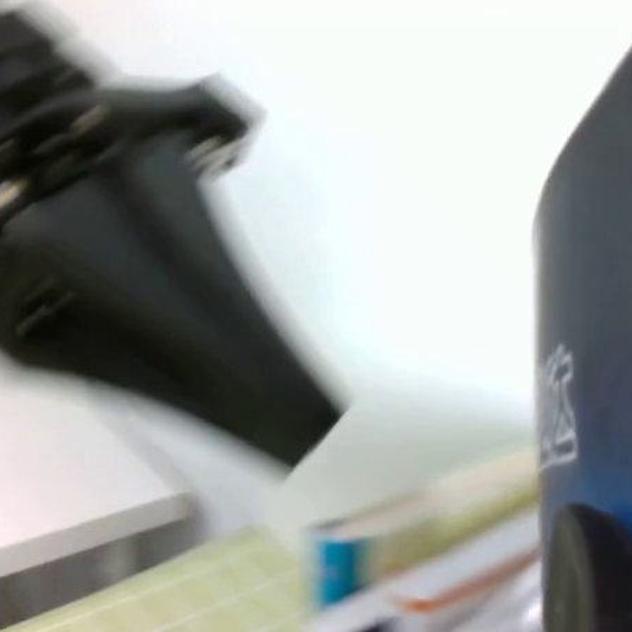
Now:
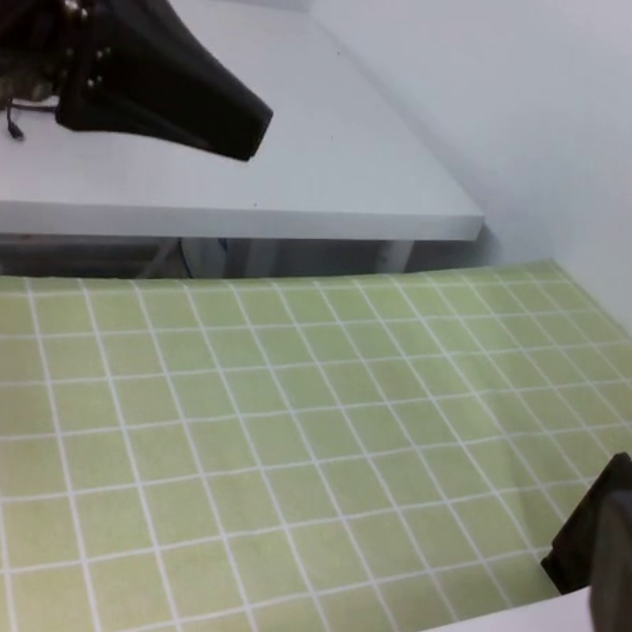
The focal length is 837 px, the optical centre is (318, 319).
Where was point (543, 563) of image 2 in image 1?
out of view
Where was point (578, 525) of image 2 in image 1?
out of view
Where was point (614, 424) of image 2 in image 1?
out of view
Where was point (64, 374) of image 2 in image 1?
out of view
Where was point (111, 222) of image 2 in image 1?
out of view
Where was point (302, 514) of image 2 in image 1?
out of view
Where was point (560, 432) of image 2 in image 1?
out of view
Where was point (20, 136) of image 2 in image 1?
out of view
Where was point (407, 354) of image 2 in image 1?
out of view
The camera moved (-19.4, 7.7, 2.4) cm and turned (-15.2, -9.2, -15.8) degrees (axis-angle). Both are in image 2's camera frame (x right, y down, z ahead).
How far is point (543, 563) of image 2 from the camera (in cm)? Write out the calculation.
In image 1: out of view, so can't triangulate
Depth by eye ~ 58.5 cm
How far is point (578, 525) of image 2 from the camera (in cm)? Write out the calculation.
In image 1: out of view, so can't triangulate
Depth by eye ~ 54.7 cm
